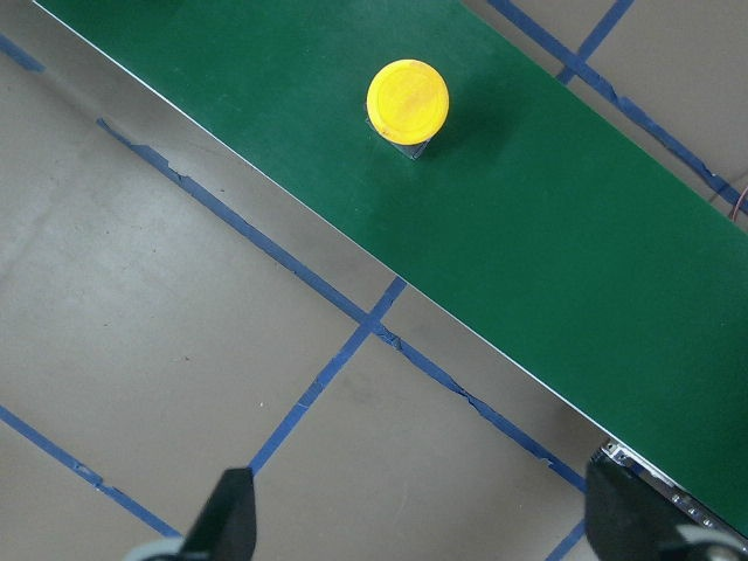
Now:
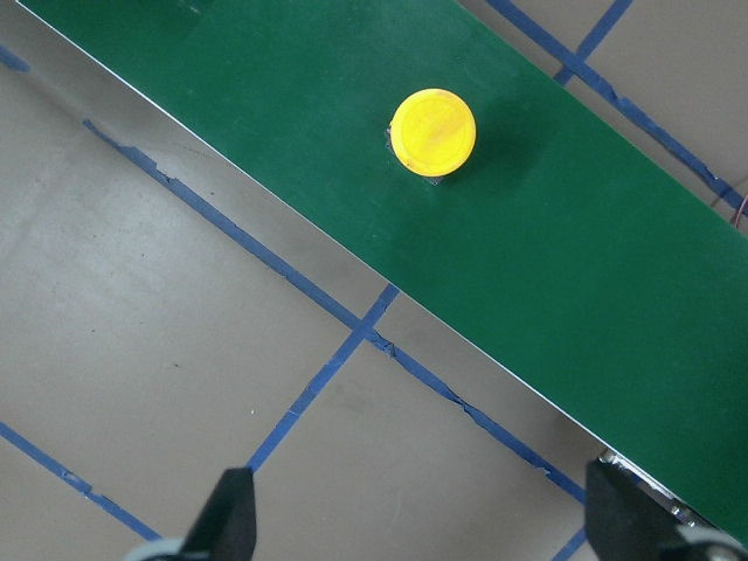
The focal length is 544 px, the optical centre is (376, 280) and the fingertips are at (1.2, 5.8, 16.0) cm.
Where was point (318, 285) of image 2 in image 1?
[326, 280]
